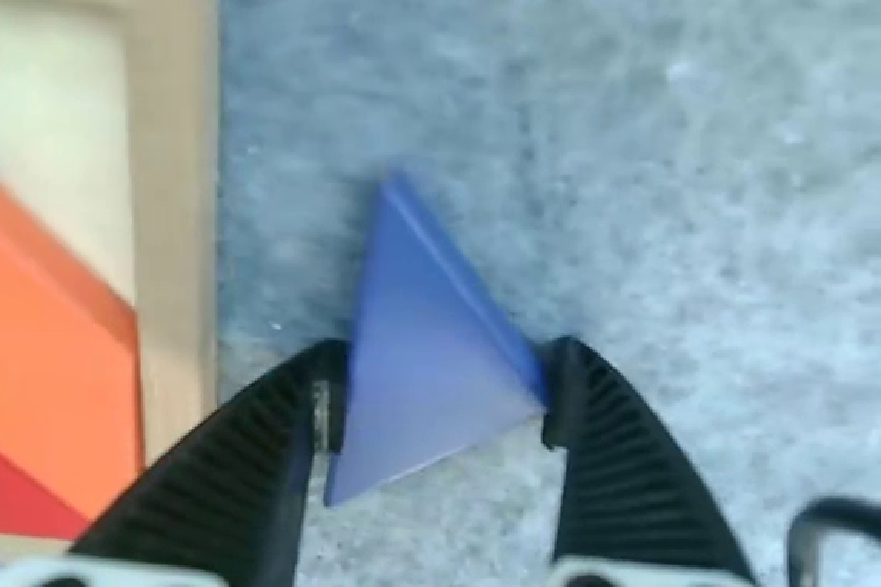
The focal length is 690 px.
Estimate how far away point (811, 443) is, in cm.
12.4
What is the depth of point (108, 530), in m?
0.080
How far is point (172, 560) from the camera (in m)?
0.079
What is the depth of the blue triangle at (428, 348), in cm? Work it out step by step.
Actual span: about 3.0 cm
Endpoints: (352, 337), (539, 364)
Span in the image = sqrt((539 - 352)^2 + (364 - 337)^2) = 189 px
Depth = focal length * actual span / span in the image = 690 * 3.0 / 189 = 11.0 cm
